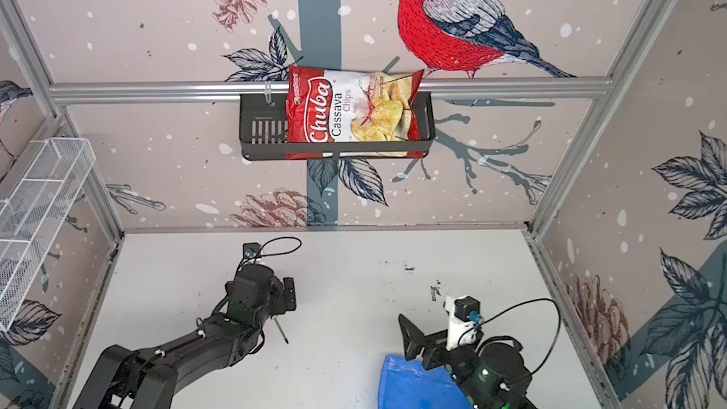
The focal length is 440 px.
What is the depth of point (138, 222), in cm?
125.3
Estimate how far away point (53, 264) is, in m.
1.000
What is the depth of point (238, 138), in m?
0.885
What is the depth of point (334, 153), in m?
0.921
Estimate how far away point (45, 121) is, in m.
0.955
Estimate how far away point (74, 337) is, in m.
1.065
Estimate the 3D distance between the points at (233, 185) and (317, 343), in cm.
47.9
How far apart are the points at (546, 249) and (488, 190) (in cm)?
24.5
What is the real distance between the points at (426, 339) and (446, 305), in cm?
6.7
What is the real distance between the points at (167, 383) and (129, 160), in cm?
80.4
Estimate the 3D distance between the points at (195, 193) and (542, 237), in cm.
98.7
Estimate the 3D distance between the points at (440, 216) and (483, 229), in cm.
12.8
